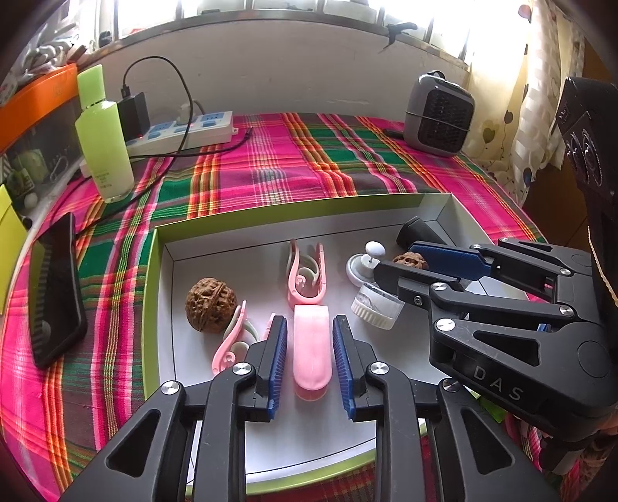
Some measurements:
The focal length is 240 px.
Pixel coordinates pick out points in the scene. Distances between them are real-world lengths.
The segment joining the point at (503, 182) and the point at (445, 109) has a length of 41.0 cm.
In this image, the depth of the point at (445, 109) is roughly 26.1 cm.
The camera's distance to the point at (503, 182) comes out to 48.1 cm.
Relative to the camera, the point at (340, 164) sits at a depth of 25.6 cm.
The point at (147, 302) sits 9.8 cm from the camera.
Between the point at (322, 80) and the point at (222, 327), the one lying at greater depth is the point at (322, 80).
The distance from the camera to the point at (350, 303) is 14.8 cm.
